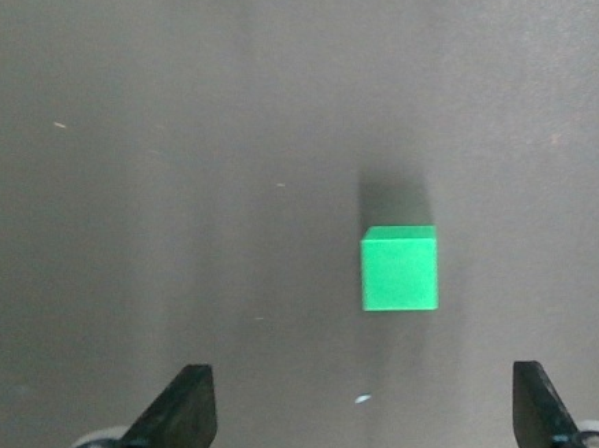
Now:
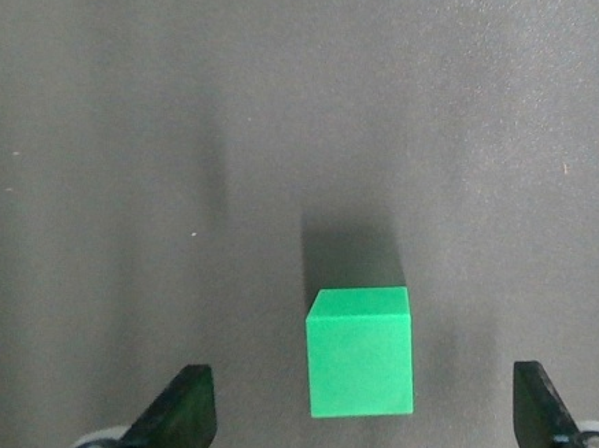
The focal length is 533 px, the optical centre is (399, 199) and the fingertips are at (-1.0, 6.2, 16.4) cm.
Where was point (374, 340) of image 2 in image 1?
[411, 257]
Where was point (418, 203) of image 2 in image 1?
[444, 163]
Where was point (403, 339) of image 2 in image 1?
[432, 258]
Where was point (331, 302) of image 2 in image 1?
[379, 232]
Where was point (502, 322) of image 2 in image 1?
[505, 254]
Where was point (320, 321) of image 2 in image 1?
[371, 242]
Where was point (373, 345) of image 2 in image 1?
[410, 261]
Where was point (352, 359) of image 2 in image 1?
[395, 270]
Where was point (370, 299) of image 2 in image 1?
[408, 231]
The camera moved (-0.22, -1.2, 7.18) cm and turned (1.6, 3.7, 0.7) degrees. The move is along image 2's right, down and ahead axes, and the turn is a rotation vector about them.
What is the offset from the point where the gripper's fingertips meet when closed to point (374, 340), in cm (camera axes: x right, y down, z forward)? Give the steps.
In image 1: (411, 257)
Lens distortion: small
Corrected for the turn = (411, 257) rotated by (-1.6, -3.7, -0.7) degrees = (377, 272)
Parallax in y = 272 - 340 = -68 px
Pixels from centre = 272 - 199 = 73 px
Depth = (focal length * move down - pixels from centre * move ahead) / parallax = (533 * (-1.2) - 73 * 7.18) / (-68) = (-639.6 - 524.14) / (-68) = -1163.74 / (-68) = 17.1 cm
Right of the camera = (x - centre x) * depth / focal length = (374 - 399) * 17.1 / 533 = -0.8 cm
Down from the camera = (y - centre y) * depth / focal length = (340 - 199) * 17.1 / 533 = 4.5 cm
From the fingertips = (right, down, depth) - fingertips = (-0.8, 4.5, 17.1) - (-1.0, 6.2, 16.4) = (0.2, -1.7, 0.7) cm
Would closing now pinch that exact spot? maybe
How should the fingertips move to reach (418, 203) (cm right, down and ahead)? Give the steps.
In image 1: (444, 163)
Lens distortion: small
Corrected for the turn = (444, 163) rotated by (-1.6, -3.7, -0.7) degrees = (409, 178)
Parallax in y = 178 - 203 = -25 px
Pixels from centre = 178 - 199 = -21 px
Depth = (focal length * move down - pixels from centre * move ahead) / parallax = (533 * (-1.2) - (-21) * 7.18) / (-25) = (-639.6 - (-150.78)) / (-25) = -488.82 / (-25) = 19.6 cm
Right of the camera = (x - centre x) * depth / focal length = (418 - 399) * 19.6 / 533 = 0.7 cm
Down from the camera = (y - centre y) * depth / focal length = (203 - 199) * 19.6 / 533 = 0.1 cm
From the fingertips = (right, down, depth) - fingertips = (0.7, 0.1, 19.6) - (-1.0, 6.2, 16.4) = (1.7, -6.1, 3.2) cm
Would closing now pinch that exact spot? no
